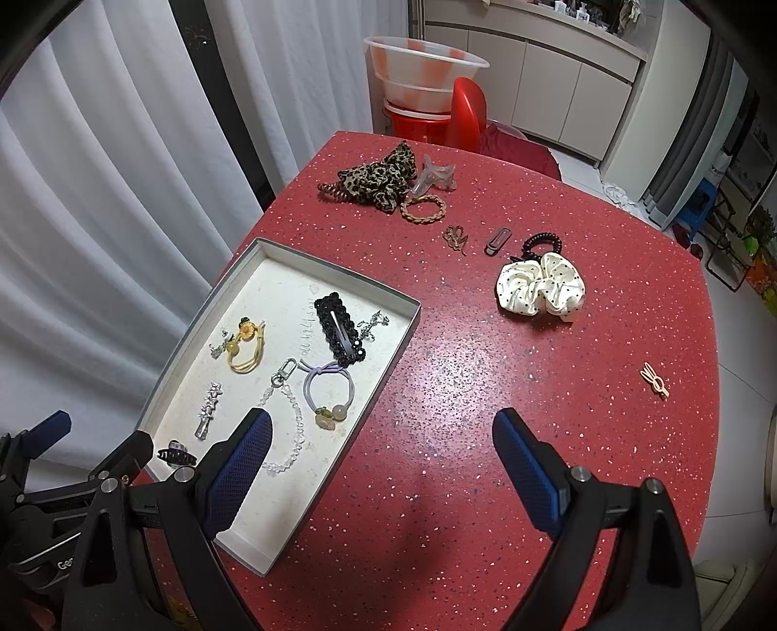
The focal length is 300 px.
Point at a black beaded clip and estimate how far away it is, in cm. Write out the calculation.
Location: (341, 334)
Edge pixels: (325, 336), (353, 323)
Size in pixels = √((353 - 325)² + (336 - 323)²) = 31 px
Real size ≈ 3.0 cm
Depth = focal length · real size / size in pixels = 300 · 3.0 / 31 = 29.0 cm
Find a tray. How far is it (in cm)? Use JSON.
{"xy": [273, 283], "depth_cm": 32.5}
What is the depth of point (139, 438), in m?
0.12
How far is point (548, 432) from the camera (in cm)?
24.2
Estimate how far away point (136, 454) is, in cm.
10.9
